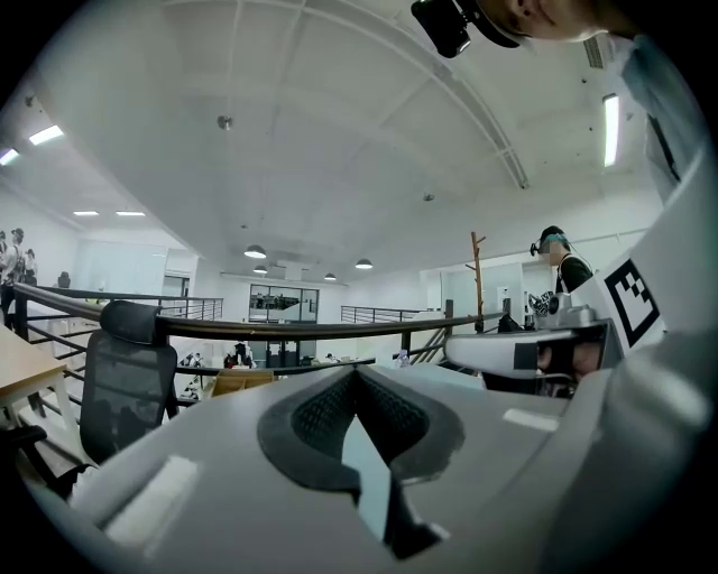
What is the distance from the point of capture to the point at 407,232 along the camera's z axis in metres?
4.645

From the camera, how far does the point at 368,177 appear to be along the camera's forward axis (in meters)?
2.907

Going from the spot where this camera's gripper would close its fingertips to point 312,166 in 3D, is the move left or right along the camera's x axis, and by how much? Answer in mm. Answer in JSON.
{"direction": "left", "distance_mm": 807}

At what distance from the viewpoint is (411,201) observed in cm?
342.2

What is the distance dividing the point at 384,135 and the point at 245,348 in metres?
9.327

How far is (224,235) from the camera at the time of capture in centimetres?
456.4

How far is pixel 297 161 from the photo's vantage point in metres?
2.552

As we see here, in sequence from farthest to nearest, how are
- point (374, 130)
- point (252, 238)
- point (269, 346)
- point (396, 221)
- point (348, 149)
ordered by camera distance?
point (269, 346), point (252, 238), point (396, 221), point (348, 149), point (374, 130)

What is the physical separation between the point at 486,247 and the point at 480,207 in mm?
928

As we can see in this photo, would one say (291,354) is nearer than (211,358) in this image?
No

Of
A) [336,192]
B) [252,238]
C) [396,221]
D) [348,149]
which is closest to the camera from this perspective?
[348,149]

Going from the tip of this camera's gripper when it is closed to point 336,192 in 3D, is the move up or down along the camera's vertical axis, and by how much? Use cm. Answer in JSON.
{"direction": "up", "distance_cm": 203.0}

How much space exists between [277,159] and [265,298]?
17.093 ft

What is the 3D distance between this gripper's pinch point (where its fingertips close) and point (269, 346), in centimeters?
934.4

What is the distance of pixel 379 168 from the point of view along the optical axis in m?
2.661

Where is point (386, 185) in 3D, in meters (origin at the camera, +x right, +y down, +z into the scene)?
(0.599, -1.956, 3.061)

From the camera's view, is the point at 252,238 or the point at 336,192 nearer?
the point at 336,192

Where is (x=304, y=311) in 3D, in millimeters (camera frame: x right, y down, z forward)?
(-2153, 1146, 6812)

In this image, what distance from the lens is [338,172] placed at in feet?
9.208

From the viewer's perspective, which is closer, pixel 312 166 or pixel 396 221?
pixel 312 166

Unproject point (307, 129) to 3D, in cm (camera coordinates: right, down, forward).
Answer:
(-70.9, -226.7, 191.6)

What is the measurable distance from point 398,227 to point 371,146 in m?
2.542

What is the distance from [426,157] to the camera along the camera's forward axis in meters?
2.273

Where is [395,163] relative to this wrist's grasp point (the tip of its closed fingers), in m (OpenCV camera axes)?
(0.660, -2.120, 2.386)

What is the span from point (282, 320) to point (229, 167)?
17.958 ft

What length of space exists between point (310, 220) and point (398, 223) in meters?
2.412

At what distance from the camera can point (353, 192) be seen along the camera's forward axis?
334.5cm
